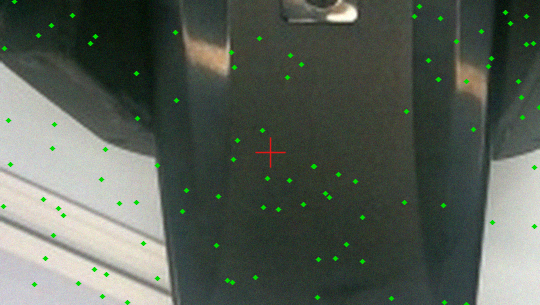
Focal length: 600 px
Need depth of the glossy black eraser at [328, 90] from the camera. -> 3.1 inches
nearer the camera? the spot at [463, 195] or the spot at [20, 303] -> the spot at [463, 195]
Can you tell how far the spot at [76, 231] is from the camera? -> 5.5 inches
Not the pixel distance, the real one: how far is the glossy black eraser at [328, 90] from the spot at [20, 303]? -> 4.4 inches
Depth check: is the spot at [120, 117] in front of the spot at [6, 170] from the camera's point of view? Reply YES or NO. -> YES
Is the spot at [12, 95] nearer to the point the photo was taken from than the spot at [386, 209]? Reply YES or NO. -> NO
